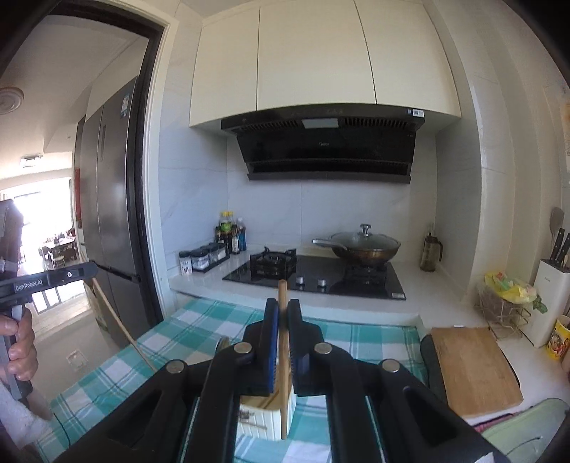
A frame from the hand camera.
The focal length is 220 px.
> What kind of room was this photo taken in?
It was taken in a home kitchen with white walls and counters.
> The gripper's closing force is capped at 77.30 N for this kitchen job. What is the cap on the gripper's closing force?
77.30 N
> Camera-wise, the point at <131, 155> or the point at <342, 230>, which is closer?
The point at <131, 155>
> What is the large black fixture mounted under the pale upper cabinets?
A range hood
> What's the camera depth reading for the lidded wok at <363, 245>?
80.3 centimetres
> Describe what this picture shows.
A dark gripper reaches over a teal and white checked cloth with a white container of utensils on it, while a covered pan sits on a black stove behind.
